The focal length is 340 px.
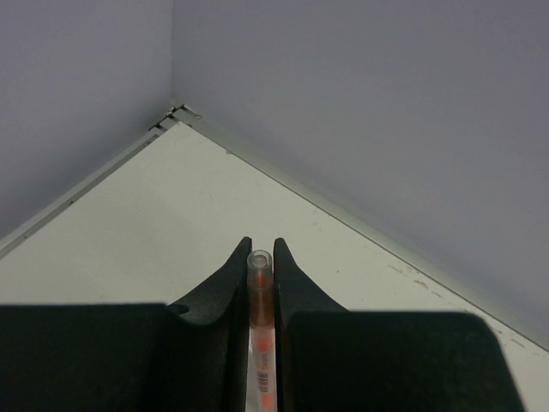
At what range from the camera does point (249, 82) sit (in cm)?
43.2

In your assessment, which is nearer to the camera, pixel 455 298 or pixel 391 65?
pixel 391 65

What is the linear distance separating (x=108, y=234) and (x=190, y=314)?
0.354 meters

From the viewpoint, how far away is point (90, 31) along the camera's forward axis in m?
0.338

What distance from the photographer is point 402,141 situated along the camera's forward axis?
38.1cm

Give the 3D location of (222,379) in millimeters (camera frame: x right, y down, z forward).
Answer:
(-11, 33, 64)

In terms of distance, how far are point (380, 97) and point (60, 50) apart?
12.83 inches

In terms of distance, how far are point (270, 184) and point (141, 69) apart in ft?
0.750

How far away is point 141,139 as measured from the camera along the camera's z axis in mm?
482

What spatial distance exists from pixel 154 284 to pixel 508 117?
0.393 meters

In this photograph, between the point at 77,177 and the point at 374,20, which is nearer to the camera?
the point at 374,20

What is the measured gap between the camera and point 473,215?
0.401 metres

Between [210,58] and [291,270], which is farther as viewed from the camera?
[210,58]

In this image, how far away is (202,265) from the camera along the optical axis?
389 millimetres

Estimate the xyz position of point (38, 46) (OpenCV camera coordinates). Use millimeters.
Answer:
(-220, -147, 301)

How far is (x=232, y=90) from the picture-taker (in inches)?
17.92

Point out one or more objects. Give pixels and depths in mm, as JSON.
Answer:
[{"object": "red pen", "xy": [260, 300], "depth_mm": 118}]

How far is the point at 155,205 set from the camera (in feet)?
1.369
